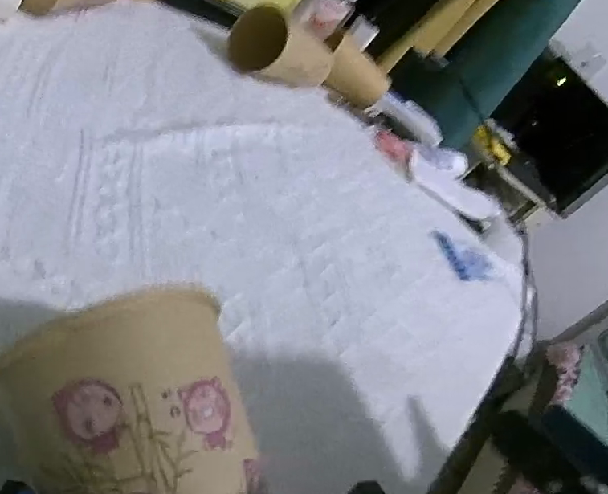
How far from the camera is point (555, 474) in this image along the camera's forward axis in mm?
154

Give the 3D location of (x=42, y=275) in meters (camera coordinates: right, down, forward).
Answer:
(-0.102, 0.008, 0.175)

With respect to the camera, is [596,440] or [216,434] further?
[596,440]

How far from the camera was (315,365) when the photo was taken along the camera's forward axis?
0.794 feet

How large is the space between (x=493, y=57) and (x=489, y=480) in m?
1.01

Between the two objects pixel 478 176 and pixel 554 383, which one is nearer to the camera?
pixel 478 176

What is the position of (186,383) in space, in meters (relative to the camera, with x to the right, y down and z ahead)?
(-0.026, 0.031, 0.106)

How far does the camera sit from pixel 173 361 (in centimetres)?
10.6

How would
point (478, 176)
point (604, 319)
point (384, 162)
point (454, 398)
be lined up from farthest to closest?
point (604, 319) → point (478, 176) → point (384, 162) → point (454, 398)

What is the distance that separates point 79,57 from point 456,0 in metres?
0.87

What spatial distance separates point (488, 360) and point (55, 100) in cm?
37.0

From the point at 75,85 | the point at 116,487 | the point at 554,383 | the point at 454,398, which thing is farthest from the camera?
the point at 554,383

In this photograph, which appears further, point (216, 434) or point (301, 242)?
point (301, 242)

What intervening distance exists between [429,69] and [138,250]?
52.6 cm

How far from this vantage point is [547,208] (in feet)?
5.20

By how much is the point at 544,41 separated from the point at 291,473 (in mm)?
1138

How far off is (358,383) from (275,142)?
7.96 inches

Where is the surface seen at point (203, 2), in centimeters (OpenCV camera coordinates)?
(-8.9, -26.6, 47.7)

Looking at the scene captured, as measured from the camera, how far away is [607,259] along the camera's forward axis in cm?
183.5

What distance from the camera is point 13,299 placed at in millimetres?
159

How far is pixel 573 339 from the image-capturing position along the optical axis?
195.5 cm

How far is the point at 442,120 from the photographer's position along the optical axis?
3.613 ft

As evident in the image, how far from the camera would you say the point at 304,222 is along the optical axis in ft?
1.06
